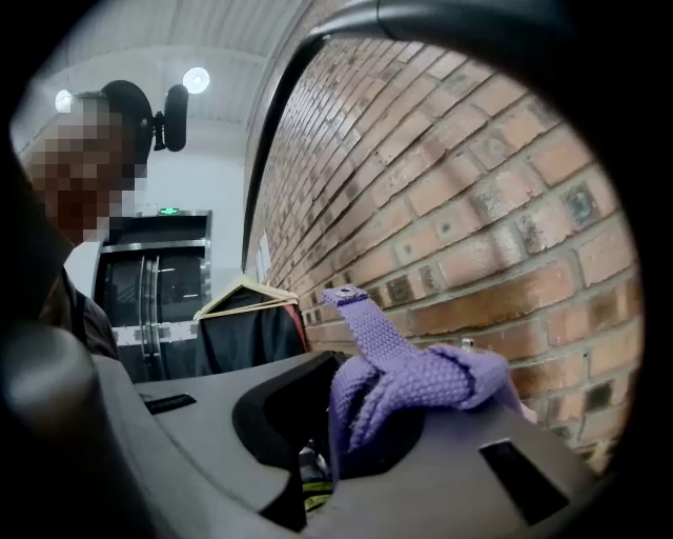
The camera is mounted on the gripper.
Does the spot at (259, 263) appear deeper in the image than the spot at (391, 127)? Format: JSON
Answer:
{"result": true}
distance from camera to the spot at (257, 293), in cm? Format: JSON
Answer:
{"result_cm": 66.1}
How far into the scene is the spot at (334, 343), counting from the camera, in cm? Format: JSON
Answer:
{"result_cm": 47.1}
